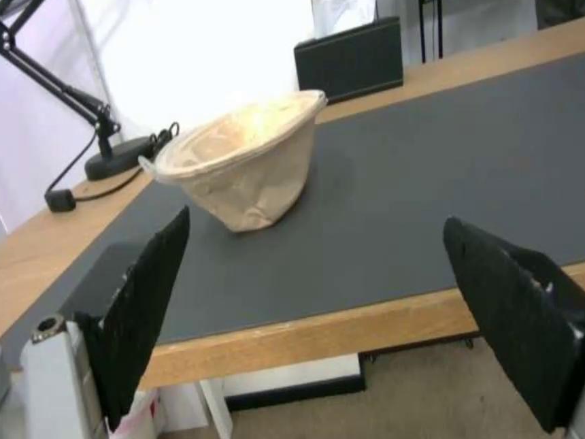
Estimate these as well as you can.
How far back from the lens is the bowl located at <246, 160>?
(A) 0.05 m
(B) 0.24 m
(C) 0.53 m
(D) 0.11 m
B
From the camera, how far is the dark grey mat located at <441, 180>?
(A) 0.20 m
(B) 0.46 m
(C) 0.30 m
C
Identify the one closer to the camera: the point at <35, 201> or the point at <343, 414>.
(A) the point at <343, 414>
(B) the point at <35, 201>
B
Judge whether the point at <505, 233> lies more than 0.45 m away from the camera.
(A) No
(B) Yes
A
